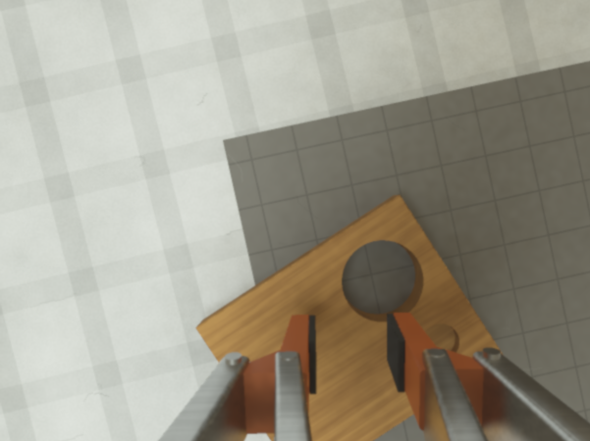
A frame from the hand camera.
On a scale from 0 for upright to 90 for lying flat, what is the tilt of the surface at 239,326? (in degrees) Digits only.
90

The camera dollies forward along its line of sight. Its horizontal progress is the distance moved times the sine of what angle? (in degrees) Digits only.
2

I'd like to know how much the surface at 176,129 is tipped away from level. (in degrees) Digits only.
0

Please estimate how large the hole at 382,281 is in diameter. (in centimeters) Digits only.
3.4

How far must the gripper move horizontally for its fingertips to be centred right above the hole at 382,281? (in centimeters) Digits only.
2.2

